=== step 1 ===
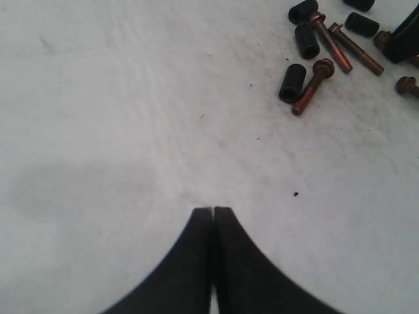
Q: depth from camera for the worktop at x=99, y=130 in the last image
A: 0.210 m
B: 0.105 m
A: A: 0.210 m
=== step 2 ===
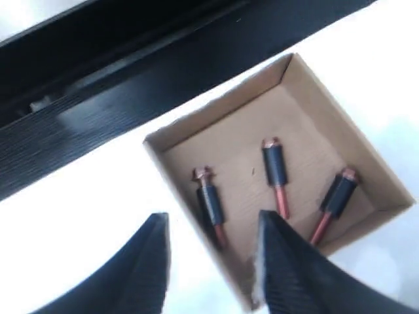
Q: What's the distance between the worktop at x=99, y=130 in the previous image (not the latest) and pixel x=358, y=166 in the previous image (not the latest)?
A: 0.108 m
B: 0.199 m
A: B: 0.199 m
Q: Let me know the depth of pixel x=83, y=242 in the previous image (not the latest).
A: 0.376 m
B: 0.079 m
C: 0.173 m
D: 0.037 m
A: C: 0.173 m
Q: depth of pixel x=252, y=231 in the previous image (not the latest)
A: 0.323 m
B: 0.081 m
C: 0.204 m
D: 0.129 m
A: C: 0.204 m
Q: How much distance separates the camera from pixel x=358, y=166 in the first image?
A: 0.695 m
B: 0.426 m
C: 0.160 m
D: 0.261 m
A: D: 0.261 m
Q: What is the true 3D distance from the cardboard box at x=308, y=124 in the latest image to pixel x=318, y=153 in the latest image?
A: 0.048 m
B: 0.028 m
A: B: 0.028 m
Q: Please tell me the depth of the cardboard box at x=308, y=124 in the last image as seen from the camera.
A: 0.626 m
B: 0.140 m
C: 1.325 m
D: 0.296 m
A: D: 0.296 m
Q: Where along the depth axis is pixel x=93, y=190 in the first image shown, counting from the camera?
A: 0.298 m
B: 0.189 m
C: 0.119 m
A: B: 0.189 m
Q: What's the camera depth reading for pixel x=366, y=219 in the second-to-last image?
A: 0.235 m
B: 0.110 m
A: A: 0.235 m
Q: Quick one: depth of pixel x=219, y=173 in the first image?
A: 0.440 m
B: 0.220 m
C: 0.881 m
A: B: 0.220 m
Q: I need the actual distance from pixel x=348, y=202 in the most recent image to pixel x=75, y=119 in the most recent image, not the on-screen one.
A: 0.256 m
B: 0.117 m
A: A: 0.256 m
